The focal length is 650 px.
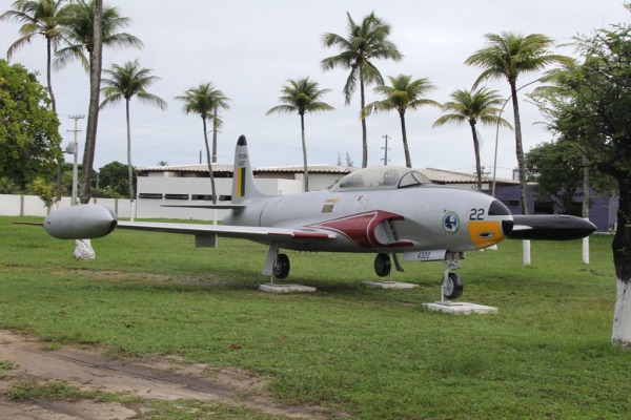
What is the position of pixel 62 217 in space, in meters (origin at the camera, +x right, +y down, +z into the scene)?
(-4.55, 0.14, 11.73)

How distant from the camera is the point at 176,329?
951cm

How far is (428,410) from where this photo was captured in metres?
5.82

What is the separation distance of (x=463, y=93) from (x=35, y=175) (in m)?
23.6

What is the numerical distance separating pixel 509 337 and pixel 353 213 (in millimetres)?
6123

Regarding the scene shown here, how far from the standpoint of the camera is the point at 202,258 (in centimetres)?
2288

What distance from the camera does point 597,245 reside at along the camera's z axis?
36.5 m

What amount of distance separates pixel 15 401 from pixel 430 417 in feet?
12.4

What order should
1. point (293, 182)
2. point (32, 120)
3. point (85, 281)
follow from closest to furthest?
point (85, 281)
point (32, 120)
point (293, 182)

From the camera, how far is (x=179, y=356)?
7.92 meters

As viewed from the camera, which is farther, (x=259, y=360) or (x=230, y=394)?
(x=259, y=360)

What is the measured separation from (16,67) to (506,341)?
2713 centimetres

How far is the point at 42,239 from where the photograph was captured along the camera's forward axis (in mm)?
27688

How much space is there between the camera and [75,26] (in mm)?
30734

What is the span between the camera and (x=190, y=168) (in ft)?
241

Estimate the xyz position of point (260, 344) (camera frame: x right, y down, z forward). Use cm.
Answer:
(-72, 176, 849)

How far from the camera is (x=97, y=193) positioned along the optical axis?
77375 mm

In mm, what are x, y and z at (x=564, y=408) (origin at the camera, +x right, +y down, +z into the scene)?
(2238, 1794, 5863)

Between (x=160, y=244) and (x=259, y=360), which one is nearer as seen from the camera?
(x=259, y=360)

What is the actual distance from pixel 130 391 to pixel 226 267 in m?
14.2

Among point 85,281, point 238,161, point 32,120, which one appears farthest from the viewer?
point 32,120

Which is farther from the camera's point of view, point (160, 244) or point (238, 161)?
point (160, 244)

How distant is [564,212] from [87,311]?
45.3 meters
